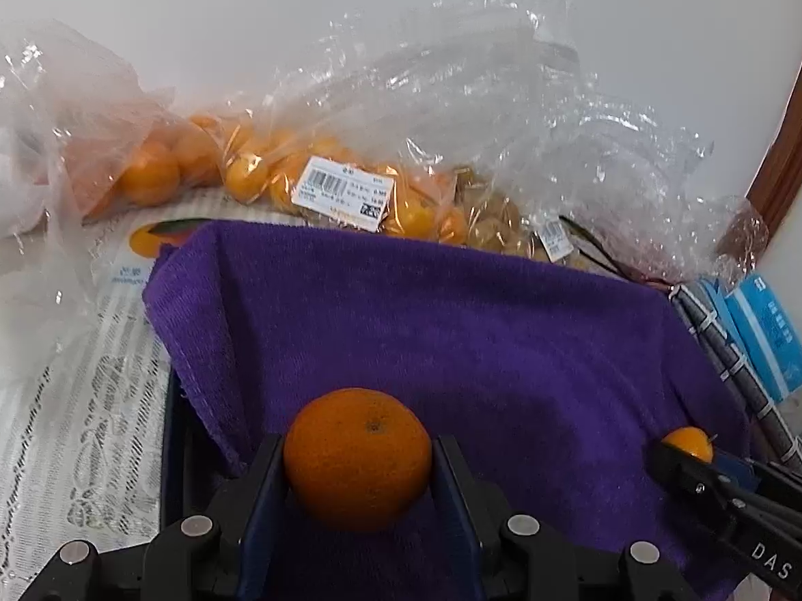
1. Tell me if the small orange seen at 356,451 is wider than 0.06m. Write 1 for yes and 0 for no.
0
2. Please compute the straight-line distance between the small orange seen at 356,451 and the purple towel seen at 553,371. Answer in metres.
0.159m
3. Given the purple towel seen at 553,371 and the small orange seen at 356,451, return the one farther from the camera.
the purple towel
